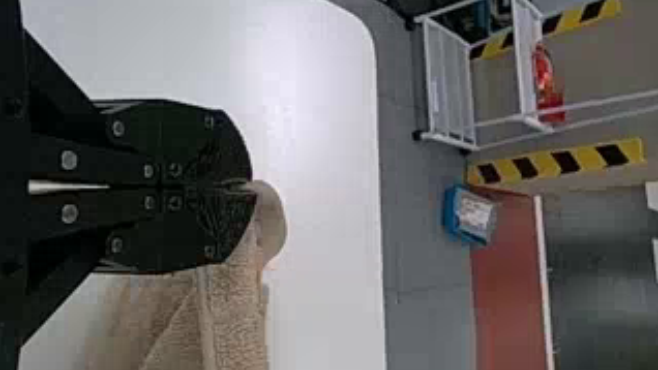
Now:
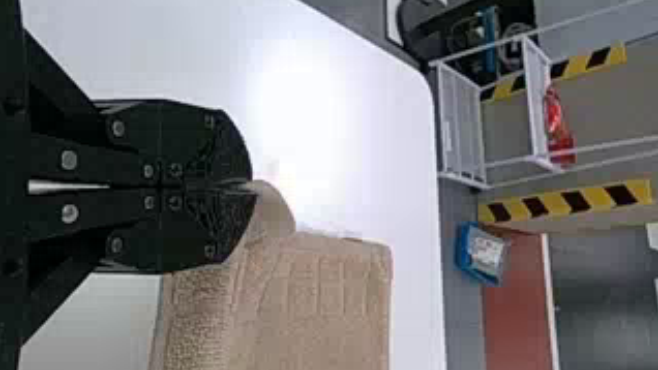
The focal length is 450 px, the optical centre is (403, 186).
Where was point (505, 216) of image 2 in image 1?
[495, 177]
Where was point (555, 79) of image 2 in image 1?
[547, 34]
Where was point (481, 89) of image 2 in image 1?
[471, 47]
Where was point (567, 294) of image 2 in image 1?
[562, 254]
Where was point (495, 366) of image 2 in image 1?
[484, 327]
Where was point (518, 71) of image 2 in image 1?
[508, 27]
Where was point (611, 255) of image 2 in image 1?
[608, 216]
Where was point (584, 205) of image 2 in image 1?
[573, 166]
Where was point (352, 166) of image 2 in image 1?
[268, 121]
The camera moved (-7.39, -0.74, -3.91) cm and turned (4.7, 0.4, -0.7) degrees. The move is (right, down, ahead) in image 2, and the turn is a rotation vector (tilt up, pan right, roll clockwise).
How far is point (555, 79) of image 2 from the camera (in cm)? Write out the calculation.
In image 1: (547, 34)
Lens distortion: small
Corrected for the turn = (547, 34) rotated by (-4.7, -0.4, 0.7) degrees = (542, 76)
Shift in x = 542 - 555 = -13 px
Pixels from centre = 542 - 403 = 139 px
Depth = (focal length * move right - pixels from centre * move ahead) / shift = (450 * (-7.39) - 139 * (-3.91)) / (-13) = (-3325.5 - (-543.49)) / (-13) = -2782.01 / (-13) = 214.0 cm
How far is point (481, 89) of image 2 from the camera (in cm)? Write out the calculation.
In image 1: (471, 47)
Lens distortion: small
Corrected for the turn = (471, 47) rotated by (-4.7, -0.4, 0.7) degrees = (468, 87)
Shift in x = 468 - 481 = -13 px
Pixels from centre = 468 - 403 = 65 px
Depth = (focal length * move right - pixels from centre * move ahead) / shift = (450 * (-7.39) - 65 * (-3.91)) / (-13) = (-3325.5 - (-254.15)) / (-13) = -3071.35 / (-13) = 236.3 cm
